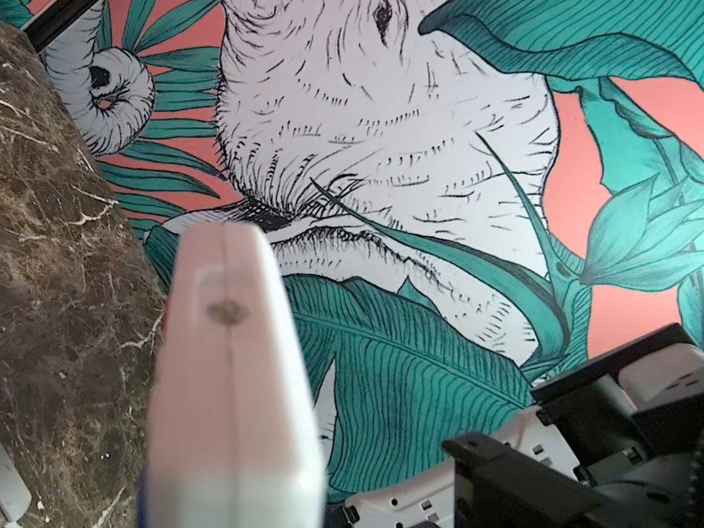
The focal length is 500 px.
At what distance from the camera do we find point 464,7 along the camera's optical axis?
2.501 ft

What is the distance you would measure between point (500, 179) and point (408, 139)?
0.14m

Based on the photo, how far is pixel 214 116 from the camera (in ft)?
2.54

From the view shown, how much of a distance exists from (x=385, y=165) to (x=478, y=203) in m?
0.14

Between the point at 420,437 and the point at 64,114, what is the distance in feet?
2.35

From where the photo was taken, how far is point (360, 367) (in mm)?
811

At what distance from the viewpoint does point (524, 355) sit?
81.2cm

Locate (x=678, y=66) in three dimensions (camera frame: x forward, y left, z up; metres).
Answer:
(0.769, -0.401, 0.239)

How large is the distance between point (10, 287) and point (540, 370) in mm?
713

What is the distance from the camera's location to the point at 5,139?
49.5 cm

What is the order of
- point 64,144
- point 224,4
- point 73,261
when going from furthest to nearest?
point 224,4
point 64,144
point 73,261

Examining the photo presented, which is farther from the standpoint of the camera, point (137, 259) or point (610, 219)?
point (610, 219)

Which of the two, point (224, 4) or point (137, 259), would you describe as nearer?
point (137, 259)

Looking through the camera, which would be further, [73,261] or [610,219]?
[610,219]

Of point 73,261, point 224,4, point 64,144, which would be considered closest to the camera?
point 73,261

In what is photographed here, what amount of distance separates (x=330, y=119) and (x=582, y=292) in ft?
1.38

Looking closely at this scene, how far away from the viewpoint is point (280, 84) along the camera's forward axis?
771 mm

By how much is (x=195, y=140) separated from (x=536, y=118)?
49.7 cm

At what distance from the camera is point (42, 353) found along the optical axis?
1.294 ft

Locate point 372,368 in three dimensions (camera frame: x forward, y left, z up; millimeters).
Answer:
(811, -21, -150)

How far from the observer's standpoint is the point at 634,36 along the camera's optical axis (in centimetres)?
76.5

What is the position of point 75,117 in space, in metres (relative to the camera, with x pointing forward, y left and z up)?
(0.772, 0.475, 0.238)

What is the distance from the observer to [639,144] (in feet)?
2.56
